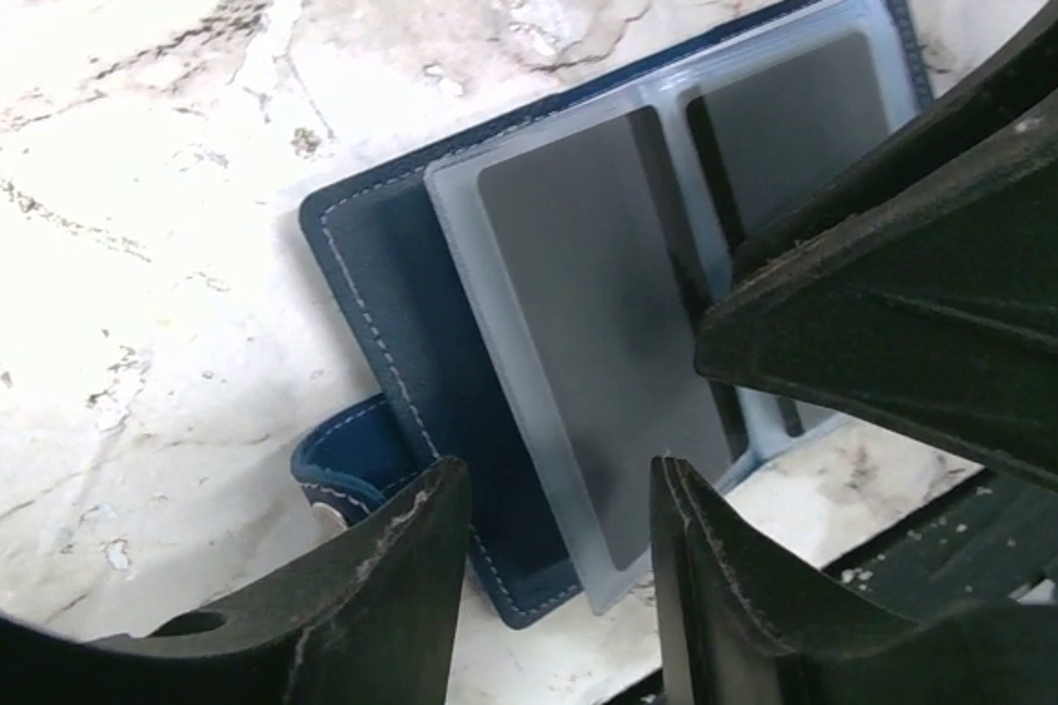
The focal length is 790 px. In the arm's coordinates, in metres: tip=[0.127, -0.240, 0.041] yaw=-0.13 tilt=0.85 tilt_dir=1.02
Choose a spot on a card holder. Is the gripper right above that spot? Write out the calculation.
Card holder: pixel (447, 410)
Going straight down, the gripper lands at: (551, 468)
Error right in the picture ≈ -0.017 m
Error up in the picture ≈ 0.010 m
Picture right, in the arm's axes = (cos(yaw), sin(yaw)) = (cos(-0.13), sin(-0.13)) = (0.992, -0.130)
Picture up, in the arm's axes = (-sin(yaw), cos(yaw)) = (0.130, 0.992)
Move = error right × picture right + error up × picture up = -0.017 × (0.992, -0.130) + 0.010 × (0.130, 0.992) = (-0.016, 0.012) m
New position = tip + move = (0.127, -0.240) + (-0.016, 0.012) = (0.111, -0.228) m
Length of the move = √((-0.016)² + 0.012²) = 0.02000 m
Lined up (within 0.02 m)? 0.02000 ≥ 0.02, so no
